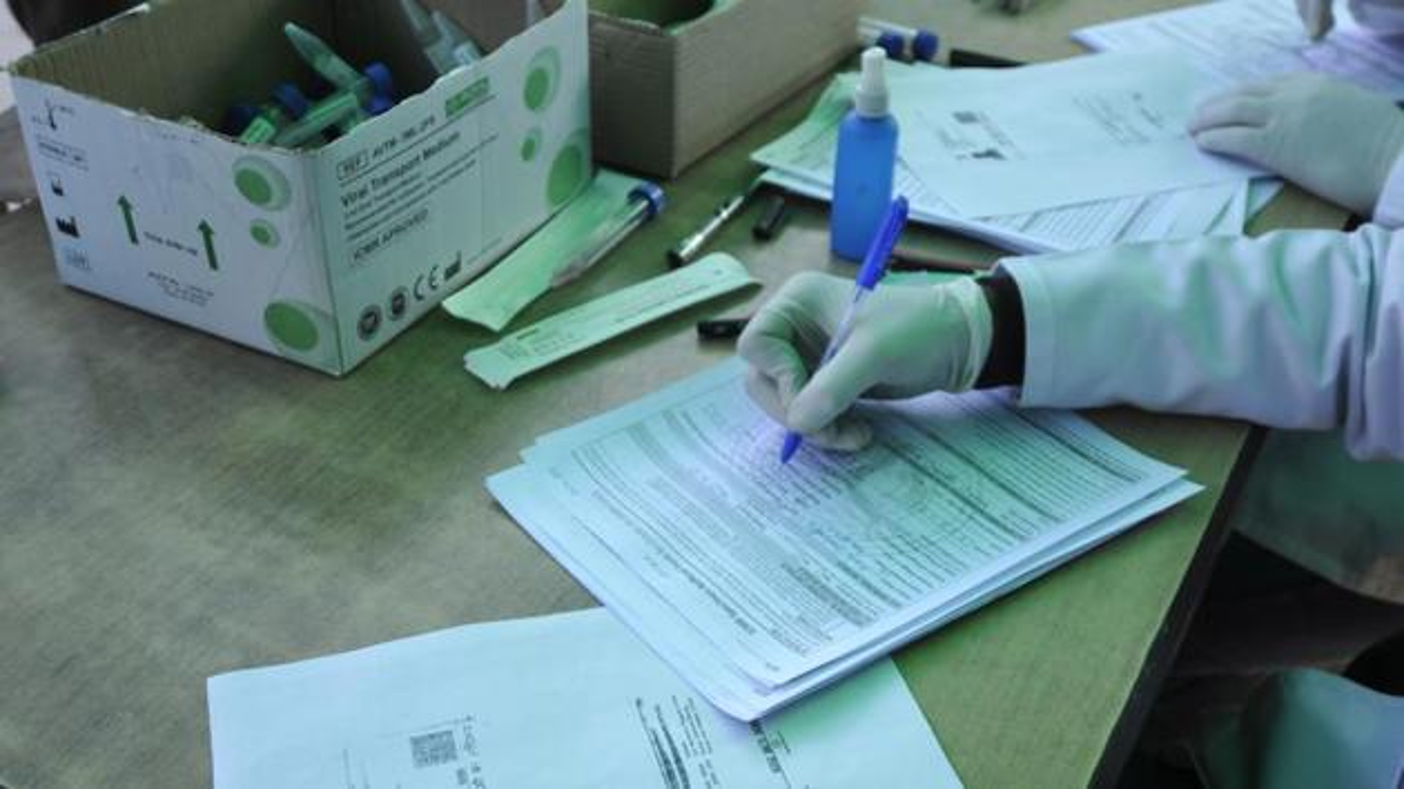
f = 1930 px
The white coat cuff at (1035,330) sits 94 cm from the camera.
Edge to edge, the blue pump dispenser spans 3 cm.
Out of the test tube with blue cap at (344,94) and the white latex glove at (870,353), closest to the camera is the white latex glove.
